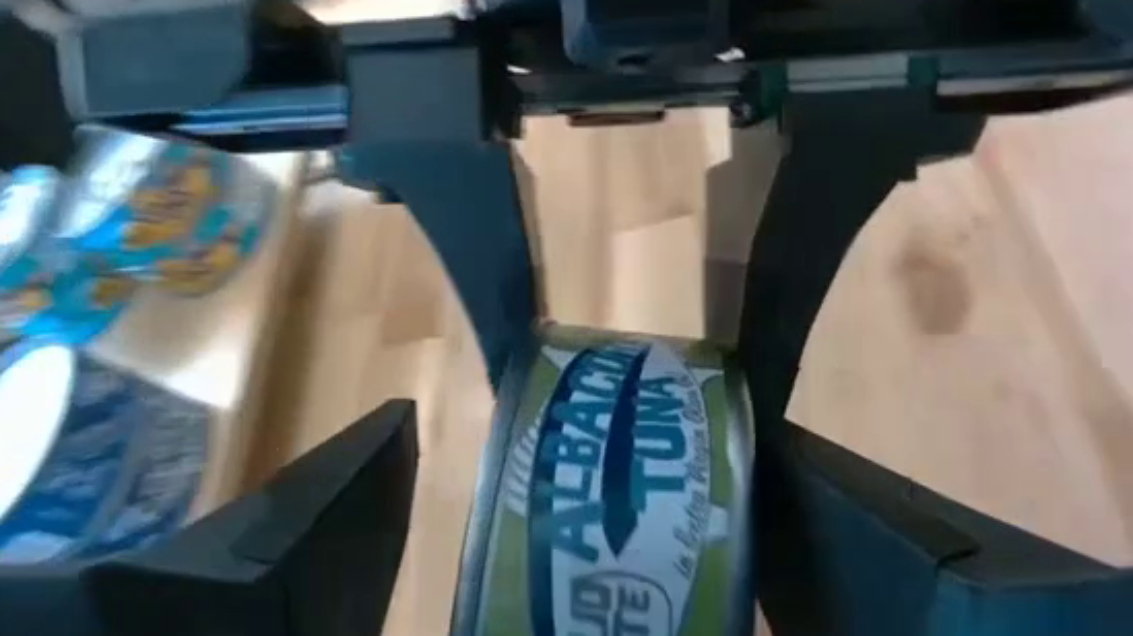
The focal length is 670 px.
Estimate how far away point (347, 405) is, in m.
0.321
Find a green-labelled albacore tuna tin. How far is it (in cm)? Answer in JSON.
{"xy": [605, 595], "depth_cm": 7.9}
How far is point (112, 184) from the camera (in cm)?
30.0
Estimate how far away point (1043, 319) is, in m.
0.198
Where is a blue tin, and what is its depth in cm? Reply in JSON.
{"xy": [69, 467], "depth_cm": 23.1}
